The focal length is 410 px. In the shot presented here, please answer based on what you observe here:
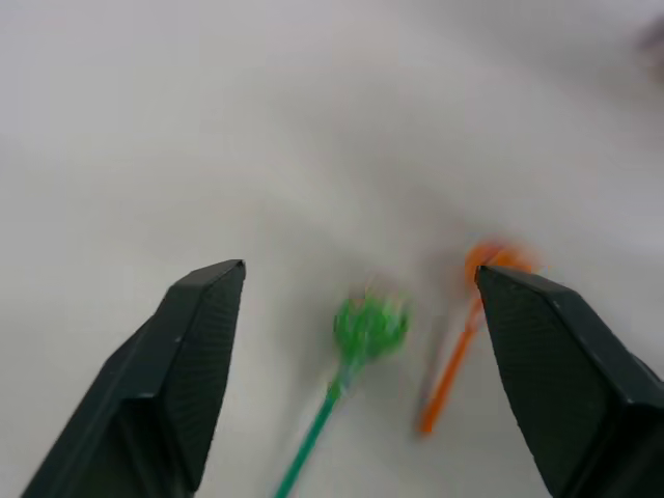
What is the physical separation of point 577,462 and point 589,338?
0.02m

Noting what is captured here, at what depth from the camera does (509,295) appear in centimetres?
8.7

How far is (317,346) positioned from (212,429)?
2.90 inches

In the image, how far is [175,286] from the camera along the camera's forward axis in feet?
0.25

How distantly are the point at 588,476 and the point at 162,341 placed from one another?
69 mm

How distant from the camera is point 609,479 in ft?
0.20

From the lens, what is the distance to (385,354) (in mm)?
148

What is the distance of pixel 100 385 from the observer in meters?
0.06

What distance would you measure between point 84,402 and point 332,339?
99 mm

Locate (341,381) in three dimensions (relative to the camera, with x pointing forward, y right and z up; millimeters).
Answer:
(141, 4, -45)

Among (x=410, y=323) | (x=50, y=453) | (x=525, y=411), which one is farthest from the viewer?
(x=410, y=323)

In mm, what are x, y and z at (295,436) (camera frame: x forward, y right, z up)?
(132, -11, -60)

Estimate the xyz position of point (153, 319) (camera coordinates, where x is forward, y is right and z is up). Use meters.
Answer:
(0.068, -0.029, -0.011)

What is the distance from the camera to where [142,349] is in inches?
2.48

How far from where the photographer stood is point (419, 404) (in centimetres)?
14.6

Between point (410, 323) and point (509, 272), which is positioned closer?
point (509, 272)

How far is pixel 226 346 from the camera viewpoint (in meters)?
0.09

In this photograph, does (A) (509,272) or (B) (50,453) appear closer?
(B) (50,453)

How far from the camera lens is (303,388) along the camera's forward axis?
141 mm

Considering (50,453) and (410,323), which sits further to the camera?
(410,323)

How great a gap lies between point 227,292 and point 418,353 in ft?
0.30

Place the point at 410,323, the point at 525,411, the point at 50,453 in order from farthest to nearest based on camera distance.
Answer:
the point at 410,323 → the point at 525,411 → the point at 50,453

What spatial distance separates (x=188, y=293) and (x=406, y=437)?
0.10 metres
